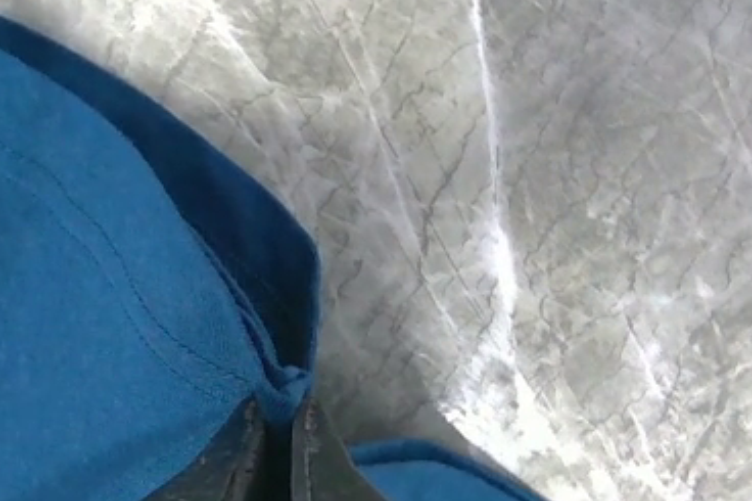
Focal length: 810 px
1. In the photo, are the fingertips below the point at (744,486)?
No.
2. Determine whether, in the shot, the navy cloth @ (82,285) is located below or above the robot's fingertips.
Above.
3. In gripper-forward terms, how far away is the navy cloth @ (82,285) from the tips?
0.044 m.
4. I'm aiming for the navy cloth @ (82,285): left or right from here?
Left.
